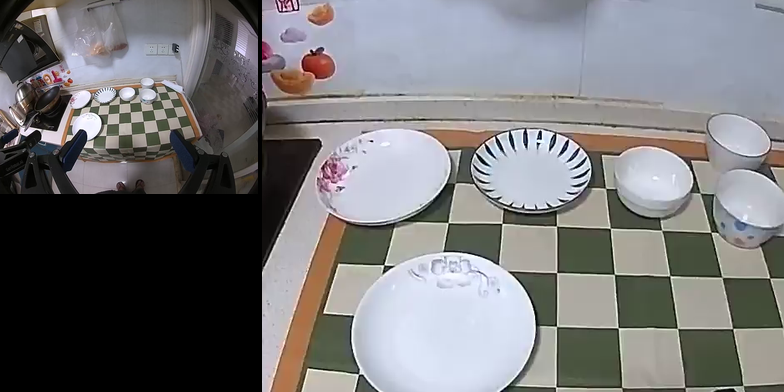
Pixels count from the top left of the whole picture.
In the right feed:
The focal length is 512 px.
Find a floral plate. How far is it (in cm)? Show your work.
Position in the image: (383, 175)
Edges: (317, 190), (451, 163)
Apparent size = sqrt((451 - 317)**2 + (190 - 163)**2) = 137 px
Real size ~ 20.5 cm
Distance = focal length * real size / apparent size = 512 * 20.5 / 137 = 76.6 cm
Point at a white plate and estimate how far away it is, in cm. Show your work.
Position in the image: (444, 332)
Edges: (352, 350), (534, 313)
Apparent size = sqrt((534 - 352)**2 + (350 - 313)**2) = 186 px
Real size ~ 21.1 cm
Distance = focal length * real size / apparent size = 512 * 21.1 / 186 = 58.1 cm
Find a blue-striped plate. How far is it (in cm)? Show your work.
Position in the image: (532, 169)
Edges: (470, 165), (591, 176)
Apparent size = sqrt((591 - 470)**2 + (176 - 165)**2) = 121 px
Real size ~ 17.9 cm
Distance = focal length * real size / apparent size = 512 * 17.9 / 121 = 75.7 cm
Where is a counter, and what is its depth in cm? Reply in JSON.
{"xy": [278, 261], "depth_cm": 67.3}
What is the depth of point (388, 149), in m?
0.796
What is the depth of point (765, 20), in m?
0.648
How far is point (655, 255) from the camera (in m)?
0.649
